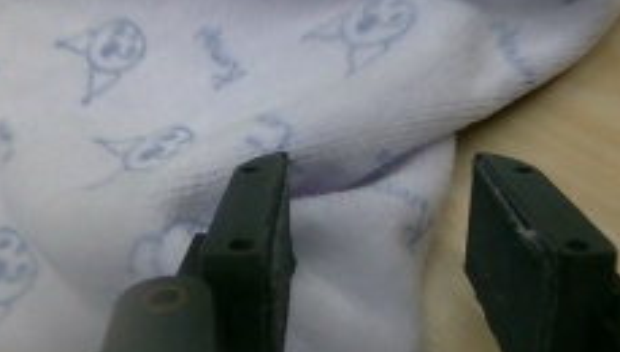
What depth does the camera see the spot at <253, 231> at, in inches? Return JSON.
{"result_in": 3.1}
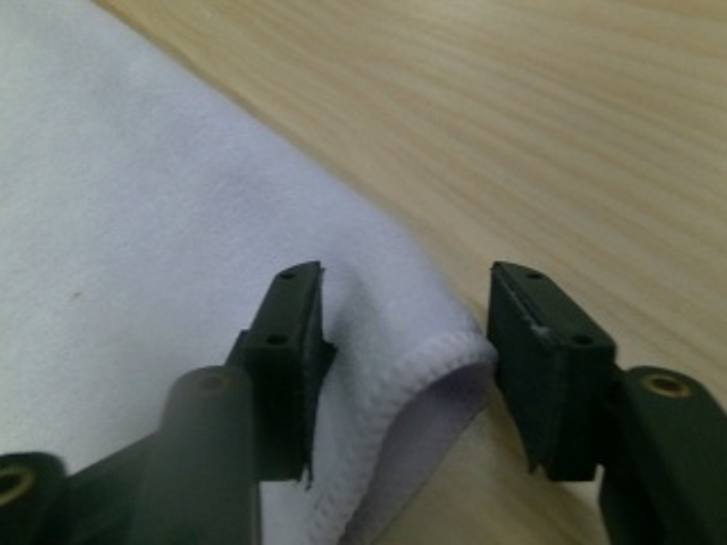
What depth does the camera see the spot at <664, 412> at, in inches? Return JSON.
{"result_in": 2.4}
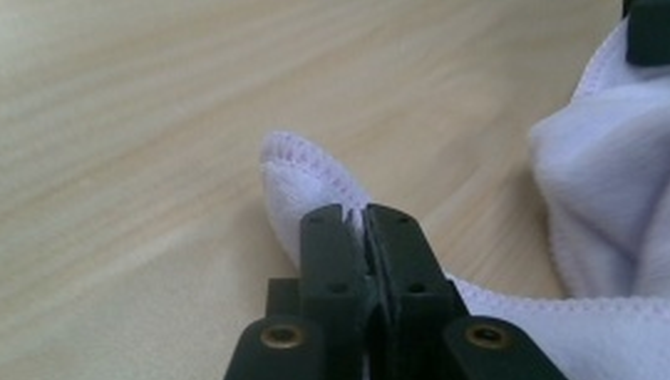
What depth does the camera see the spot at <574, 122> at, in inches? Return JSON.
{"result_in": 6.4}
